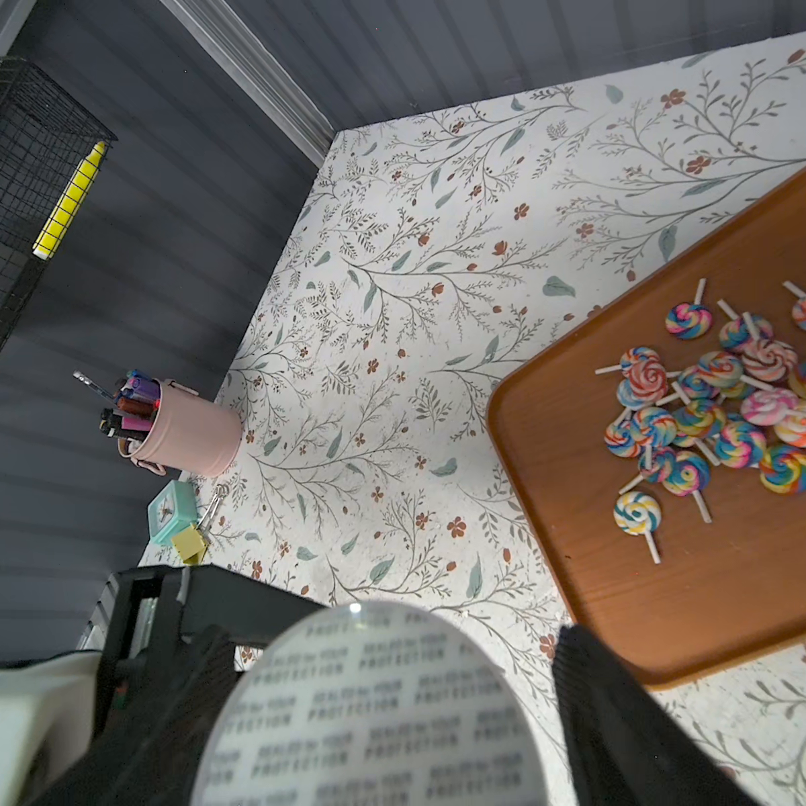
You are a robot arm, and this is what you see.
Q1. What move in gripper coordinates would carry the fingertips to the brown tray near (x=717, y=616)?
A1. 0.180 m to the right, 0.133 m down and 0.117 m forward.

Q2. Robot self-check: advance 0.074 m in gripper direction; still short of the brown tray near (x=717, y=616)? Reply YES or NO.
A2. YES.

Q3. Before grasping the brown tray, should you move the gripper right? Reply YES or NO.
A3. YES.

